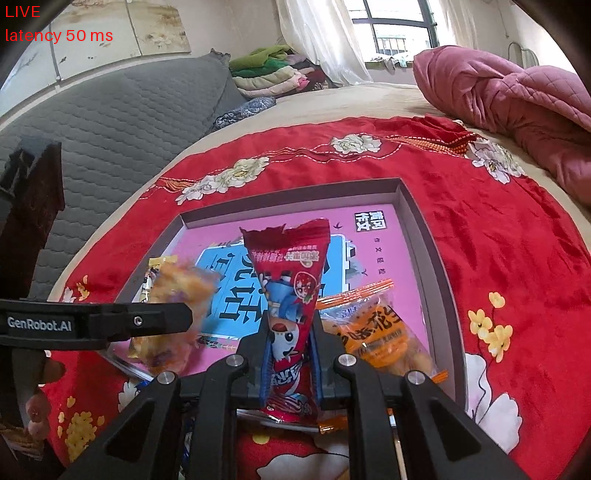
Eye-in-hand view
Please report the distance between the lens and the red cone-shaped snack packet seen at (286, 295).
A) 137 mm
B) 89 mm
B
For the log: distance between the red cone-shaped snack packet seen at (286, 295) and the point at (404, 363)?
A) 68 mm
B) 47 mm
A
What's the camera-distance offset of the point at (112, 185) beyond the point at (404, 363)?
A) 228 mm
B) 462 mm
B
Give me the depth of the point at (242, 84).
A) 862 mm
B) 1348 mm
B
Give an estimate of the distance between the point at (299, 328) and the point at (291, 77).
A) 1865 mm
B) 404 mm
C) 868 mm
A
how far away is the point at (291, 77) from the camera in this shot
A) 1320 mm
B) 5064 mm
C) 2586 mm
A
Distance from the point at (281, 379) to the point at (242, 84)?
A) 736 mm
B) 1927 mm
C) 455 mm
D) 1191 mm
B
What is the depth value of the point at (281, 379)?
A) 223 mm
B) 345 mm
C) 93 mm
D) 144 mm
C
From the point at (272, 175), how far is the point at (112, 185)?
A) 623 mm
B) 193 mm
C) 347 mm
A
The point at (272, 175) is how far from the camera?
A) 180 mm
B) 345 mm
B
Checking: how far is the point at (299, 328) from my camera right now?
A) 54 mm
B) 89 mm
B
